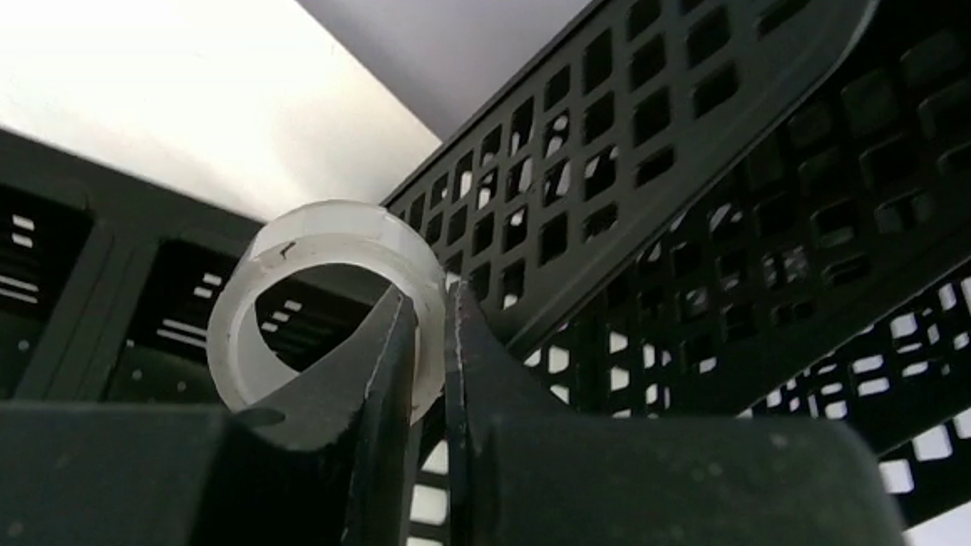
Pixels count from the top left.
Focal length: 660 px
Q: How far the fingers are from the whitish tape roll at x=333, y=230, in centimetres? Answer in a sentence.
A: I'd put it at 3.3 centimetres.
